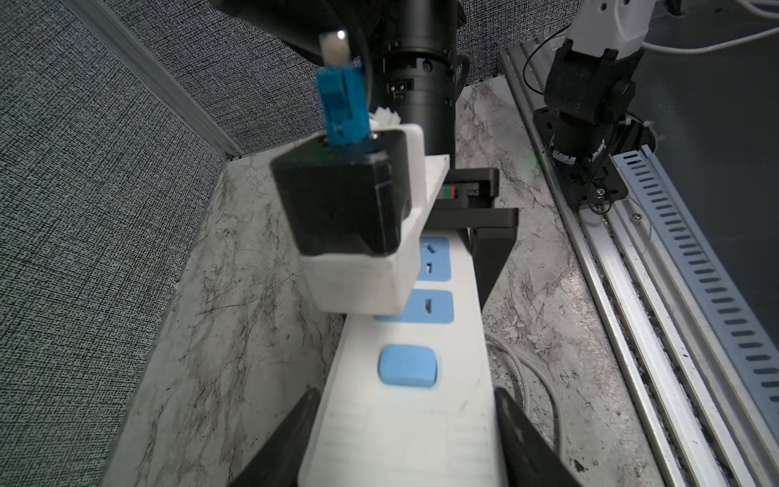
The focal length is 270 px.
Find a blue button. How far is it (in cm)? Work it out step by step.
Pixel: (407, 362)
Edges: (379, 363), (436, 367)
Size in pixels = sqrt((436 - 379)**2 + (367 - 363)**2) = 57 px
True size ~ 2.0 cm
Distance = focal length * true size / size in pixels = 270 * 2.0 / 57 = 9.5 cm
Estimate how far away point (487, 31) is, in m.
0.56
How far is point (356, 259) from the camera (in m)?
0.07
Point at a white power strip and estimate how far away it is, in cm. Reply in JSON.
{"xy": [390, 435], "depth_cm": 8.1}
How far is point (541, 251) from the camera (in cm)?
36.5
